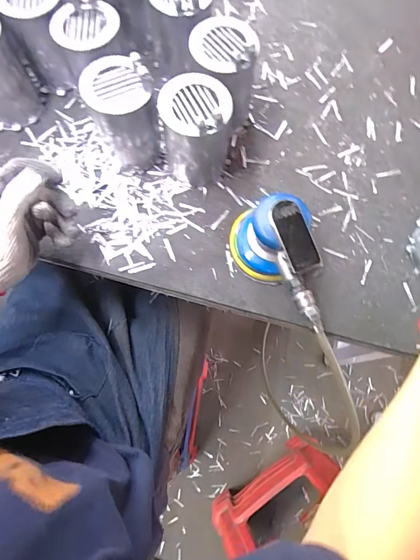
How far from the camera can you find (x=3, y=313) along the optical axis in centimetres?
58.6

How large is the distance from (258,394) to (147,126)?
950mm

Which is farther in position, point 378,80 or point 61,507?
point 378,80

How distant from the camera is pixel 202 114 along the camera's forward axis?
0.413 meters

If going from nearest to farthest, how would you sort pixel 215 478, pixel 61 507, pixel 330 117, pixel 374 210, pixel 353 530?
pixel 61 507 < pixel 353 530 < pixel 374 210 < pixel 330 117 < pixel 215 478

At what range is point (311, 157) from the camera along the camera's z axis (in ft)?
1.771

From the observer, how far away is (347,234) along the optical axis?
498mm

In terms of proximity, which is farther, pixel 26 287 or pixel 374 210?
pixel 26 287

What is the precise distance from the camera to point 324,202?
51.4cm

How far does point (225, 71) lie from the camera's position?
0.448m

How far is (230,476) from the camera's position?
107.7 cm

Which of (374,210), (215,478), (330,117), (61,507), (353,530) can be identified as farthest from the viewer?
(215,478)

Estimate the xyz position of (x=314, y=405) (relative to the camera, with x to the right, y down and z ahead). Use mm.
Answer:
(359, 439, 1148)

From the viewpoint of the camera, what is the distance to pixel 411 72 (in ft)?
1.943

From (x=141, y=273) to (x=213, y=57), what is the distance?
296 mm

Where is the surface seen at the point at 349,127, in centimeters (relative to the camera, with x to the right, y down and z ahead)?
(21.8, -23.5, 55.1)

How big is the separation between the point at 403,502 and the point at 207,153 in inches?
19.49

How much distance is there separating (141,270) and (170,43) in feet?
1.122

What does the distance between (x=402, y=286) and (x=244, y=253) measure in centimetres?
22.6

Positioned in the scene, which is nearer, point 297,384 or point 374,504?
point 374,504

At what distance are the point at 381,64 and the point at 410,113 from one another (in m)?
0.103

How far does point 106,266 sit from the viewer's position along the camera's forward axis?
18.88 inches

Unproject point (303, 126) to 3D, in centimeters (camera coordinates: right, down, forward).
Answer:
(14.7, -24.0, 55.8)
